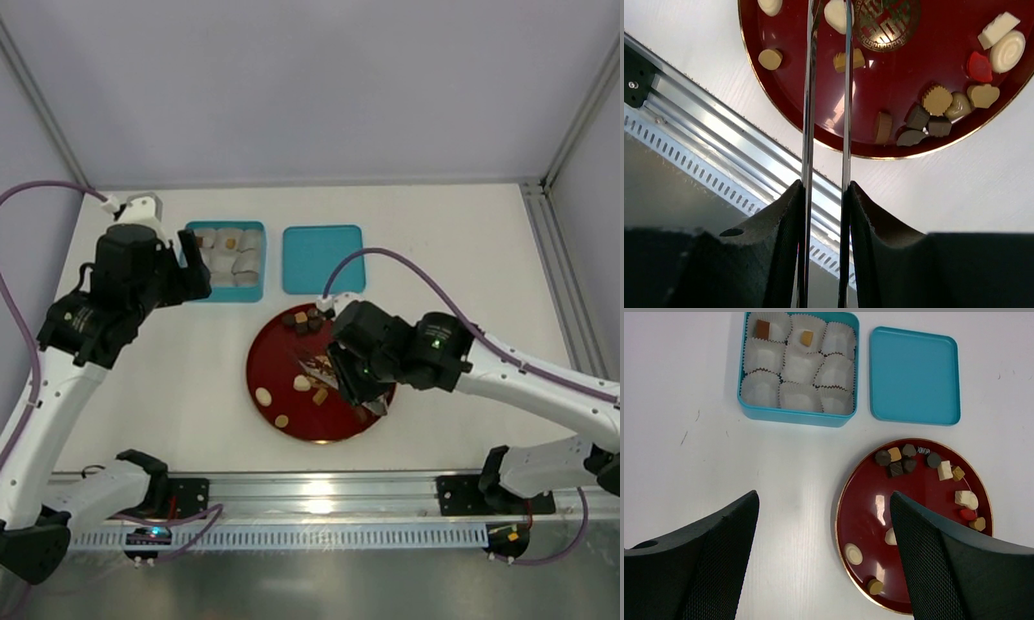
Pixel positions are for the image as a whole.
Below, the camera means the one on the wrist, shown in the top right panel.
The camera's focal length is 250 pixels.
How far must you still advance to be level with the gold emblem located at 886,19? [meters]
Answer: 0.189m
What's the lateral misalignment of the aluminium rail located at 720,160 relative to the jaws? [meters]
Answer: left: 0.155m
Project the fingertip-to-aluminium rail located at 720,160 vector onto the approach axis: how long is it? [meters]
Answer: 0.140m
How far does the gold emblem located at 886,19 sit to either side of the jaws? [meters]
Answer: right: 0.061m
